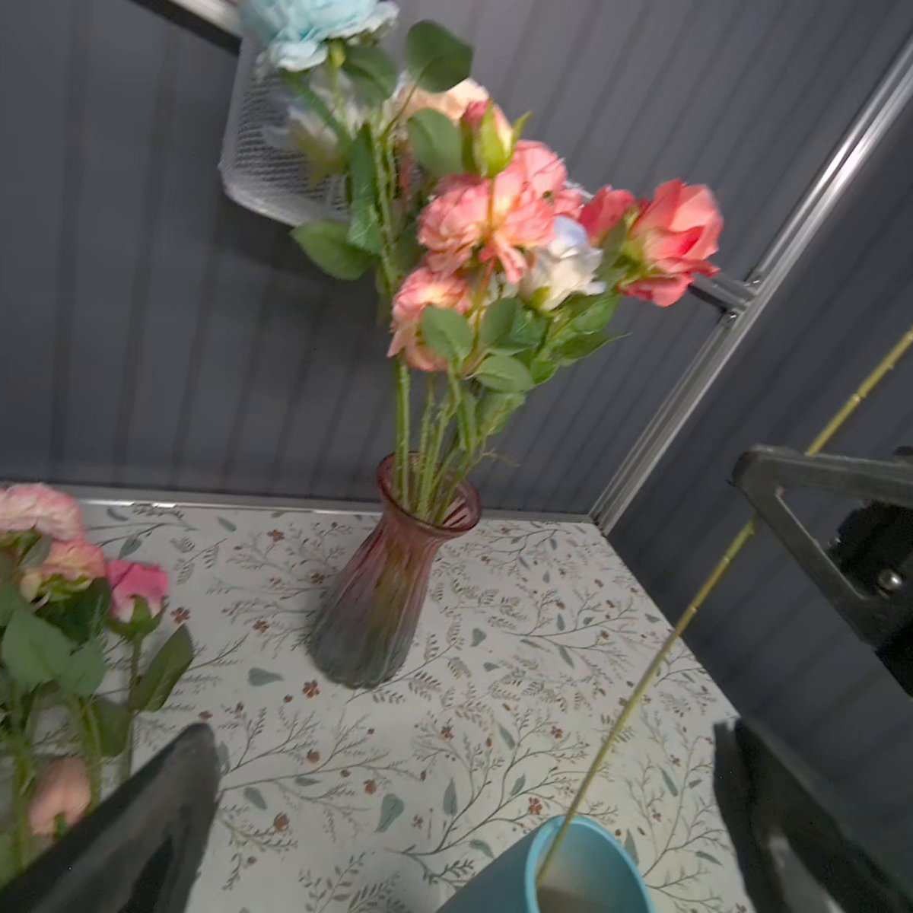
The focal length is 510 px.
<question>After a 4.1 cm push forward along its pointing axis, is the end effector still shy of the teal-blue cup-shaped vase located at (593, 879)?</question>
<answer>Yes</answer>
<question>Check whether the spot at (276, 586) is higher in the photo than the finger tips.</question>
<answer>Yes</answer>
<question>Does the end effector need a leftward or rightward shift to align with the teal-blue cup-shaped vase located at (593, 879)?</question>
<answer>Right</answer>
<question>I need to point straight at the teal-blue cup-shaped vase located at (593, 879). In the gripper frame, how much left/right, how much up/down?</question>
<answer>Right by 6.5 cm / down by 21.8 cm</answer>
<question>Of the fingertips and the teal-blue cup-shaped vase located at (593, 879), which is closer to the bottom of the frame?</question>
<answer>The teal-blue cup-shaped vase located at (593, 879)</answer>
